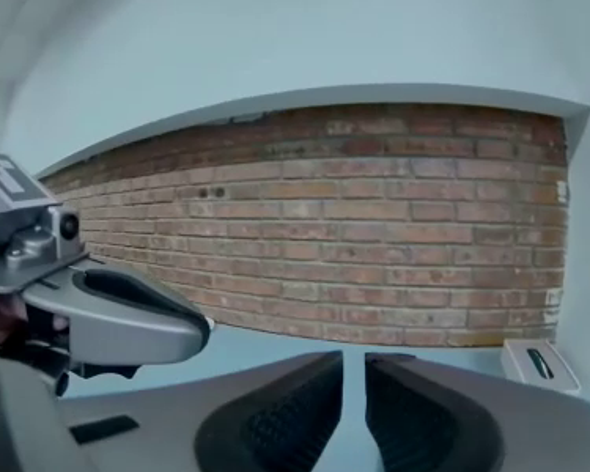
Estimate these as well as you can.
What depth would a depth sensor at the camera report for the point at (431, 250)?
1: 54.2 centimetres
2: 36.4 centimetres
1
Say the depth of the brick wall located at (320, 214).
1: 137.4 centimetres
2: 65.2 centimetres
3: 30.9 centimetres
2
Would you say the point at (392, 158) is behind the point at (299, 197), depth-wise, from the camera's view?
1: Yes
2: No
2
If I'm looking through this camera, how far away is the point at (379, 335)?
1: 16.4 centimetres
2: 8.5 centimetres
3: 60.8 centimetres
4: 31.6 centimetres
3
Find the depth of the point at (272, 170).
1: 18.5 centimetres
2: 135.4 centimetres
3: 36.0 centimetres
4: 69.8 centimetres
4
